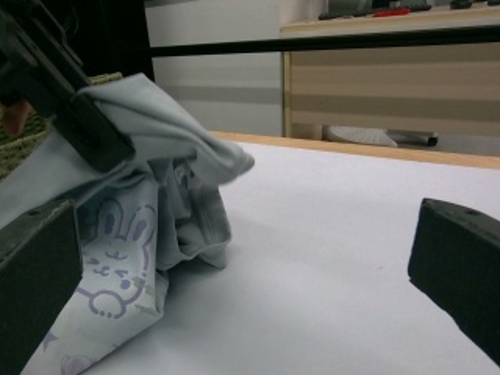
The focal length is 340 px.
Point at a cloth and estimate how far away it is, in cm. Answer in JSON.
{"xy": [150, 210], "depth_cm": 20.7}
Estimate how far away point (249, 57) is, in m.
1.55
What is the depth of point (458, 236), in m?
0.08
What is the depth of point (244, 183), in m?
0.41
